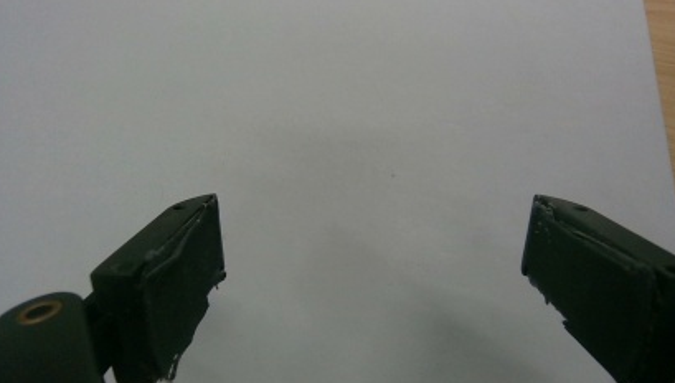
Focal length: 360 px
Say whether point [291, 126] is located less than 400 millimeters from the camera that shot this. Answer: yes
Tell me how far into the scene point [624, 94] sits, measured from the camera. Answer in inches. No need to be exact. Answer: 7 inches
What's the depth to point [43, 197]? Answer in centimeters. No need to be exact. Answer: 15 centimeters
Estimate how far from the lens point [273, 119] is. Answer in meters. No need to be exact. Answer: 0.18 meters
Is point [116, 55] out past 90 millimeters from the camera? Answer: yes
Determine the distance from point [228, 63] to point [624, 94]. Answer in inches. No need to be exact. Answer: 8 inches
